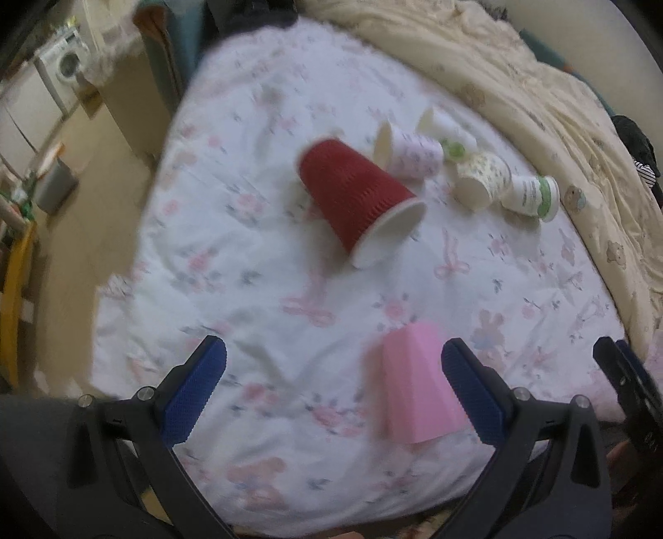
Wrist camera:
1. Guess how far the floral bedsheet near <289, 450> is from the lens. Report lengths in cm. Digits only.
17.8
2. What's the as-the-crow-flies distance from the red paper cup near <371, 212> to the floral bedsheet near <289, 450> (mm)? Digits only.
213
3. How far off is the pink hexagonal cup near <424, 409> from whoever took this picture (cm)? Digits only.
16.0
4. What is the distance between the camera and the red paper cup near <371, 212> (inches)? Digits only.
7.6
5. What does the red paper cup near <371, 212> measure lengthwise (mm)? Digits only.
130
